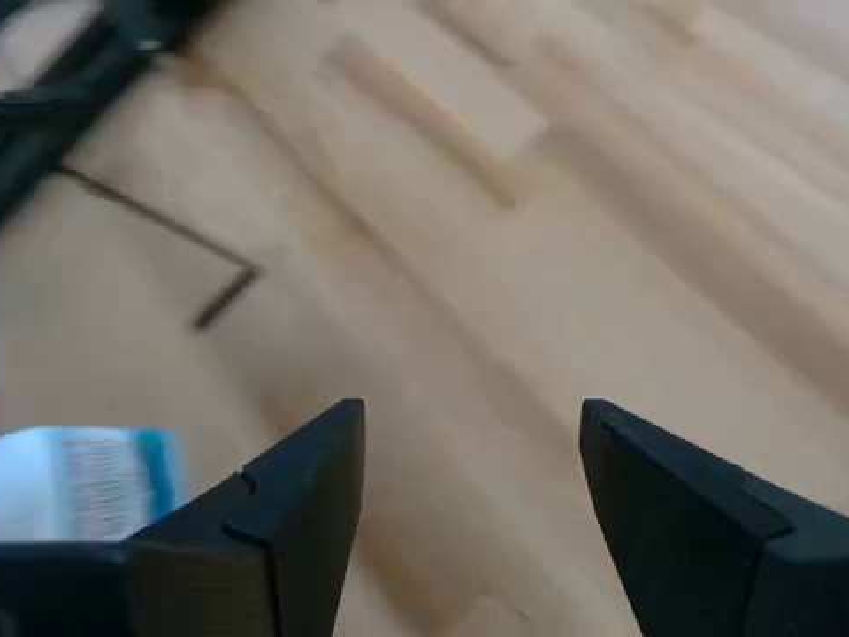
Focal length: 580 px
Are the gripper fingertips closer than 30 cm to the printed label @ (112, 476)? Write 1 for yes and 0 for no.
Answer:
1
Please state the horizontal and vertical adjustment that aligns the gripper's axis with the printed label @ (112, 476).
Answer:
11.9 cm left, 6.3 cm down
